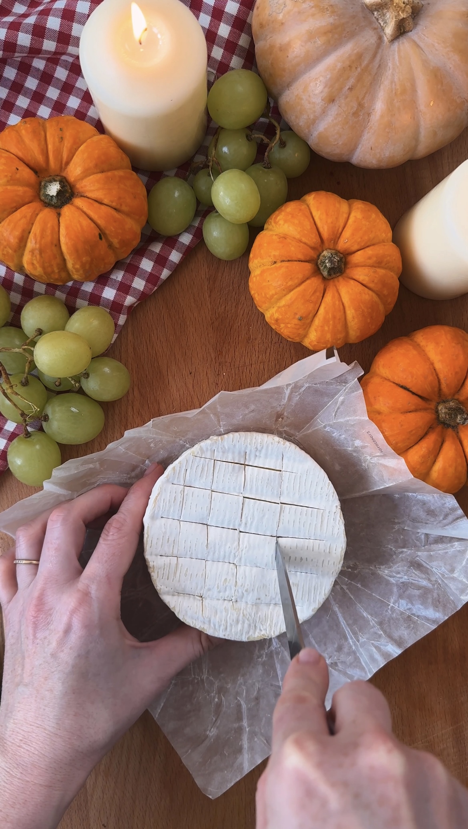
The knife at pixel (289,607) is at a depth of 382 mm.
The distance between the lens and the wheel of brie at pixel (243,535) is 402 mm.
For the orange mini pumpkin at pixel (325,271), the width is 81 mm.
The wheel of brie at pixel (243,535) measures 109 mm across.
